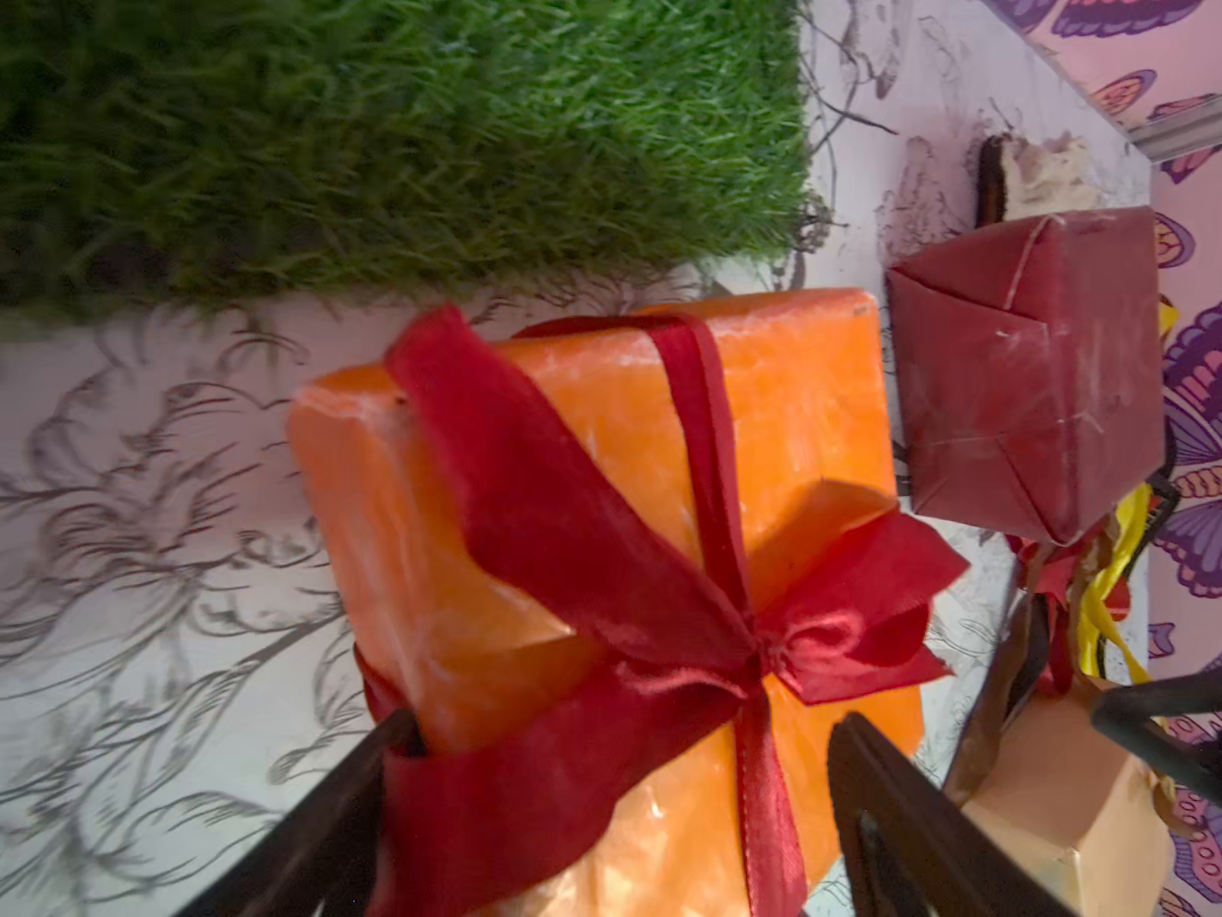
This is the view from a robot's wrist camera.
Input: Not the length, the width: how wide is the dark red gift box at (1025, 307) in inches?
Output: 5.5 inches.
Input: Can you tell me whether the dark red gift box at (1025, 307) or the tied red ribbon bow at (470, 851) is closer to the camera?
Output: The tied red ribbon bow.
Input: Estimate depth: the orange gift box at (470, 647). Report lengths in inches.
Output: 3.0 inches.
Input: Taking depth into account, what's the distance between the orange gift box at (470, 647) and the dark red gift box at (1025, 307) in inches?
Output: 10.3 inches.
